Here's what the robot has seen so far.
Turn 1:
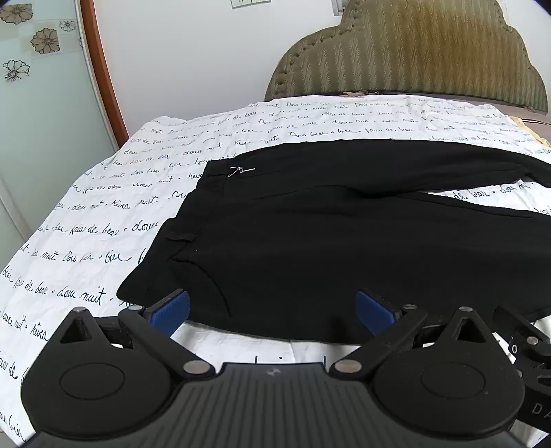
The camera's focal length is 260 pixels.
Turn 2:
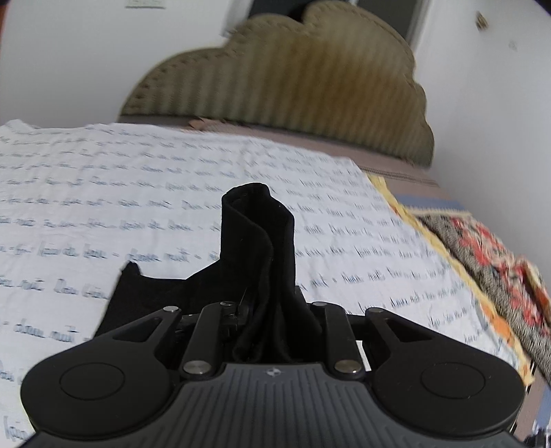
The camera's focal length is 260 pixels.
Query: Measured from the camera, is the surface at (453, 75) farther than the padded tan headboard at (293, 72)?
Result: yes
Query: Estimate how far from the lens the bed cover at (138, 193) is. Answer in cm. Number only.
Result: 43.7
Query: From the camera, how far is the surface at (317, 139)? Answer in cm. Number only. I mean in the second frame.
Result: 128.9
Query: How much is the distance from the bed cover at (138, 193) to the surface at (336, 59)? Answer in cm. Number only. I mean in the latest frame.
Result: 112.4
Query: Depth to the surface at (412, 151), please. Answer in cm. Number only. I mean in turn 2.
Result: 165.2
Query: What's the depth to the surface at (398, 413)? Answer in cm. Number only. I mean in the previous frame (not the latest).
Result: 4.2
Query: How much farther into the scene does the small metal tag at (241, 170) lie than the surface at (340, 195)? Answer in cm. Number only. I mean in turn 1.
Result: 10.2
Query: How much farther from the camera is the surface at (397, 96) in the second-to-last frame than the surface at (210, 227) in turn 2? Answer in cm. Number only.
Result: 25.6
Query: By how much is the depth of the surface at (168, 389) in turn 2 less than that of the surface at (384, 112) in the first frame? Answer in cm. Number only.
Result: 52.6
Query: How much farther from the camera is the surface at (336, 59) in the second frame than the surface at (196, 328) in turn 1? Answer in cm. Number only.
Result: 83.8
